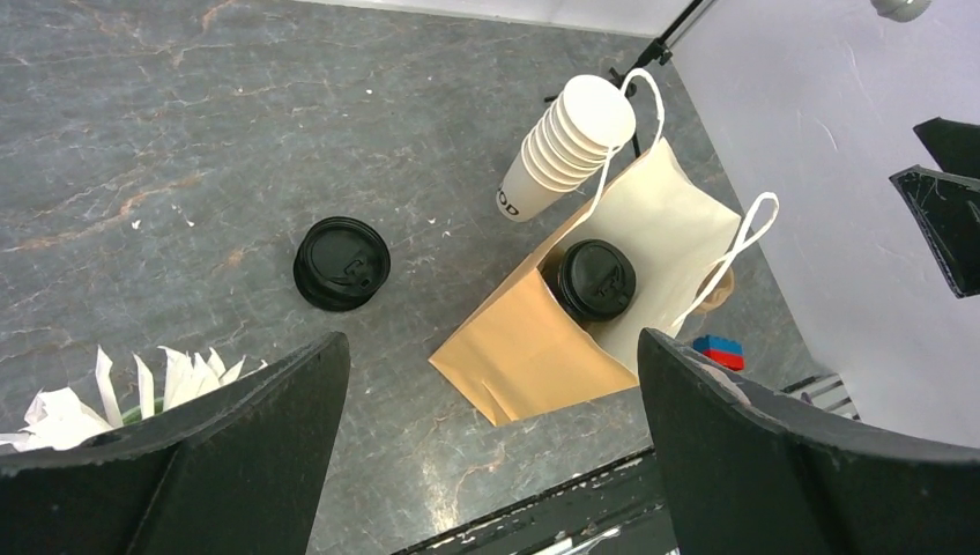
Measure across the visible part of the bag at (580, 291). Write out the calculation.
Physical span ≈ 32.7 cm
Opposite edges: (481, 410), (682, 171)
Apparent span = √((682 − 481)² + (410 − 171)²) = 312 px
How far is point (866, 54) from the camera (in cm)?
74.8
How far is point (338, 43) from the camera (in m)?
0.682
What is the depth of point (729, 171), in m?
0.968
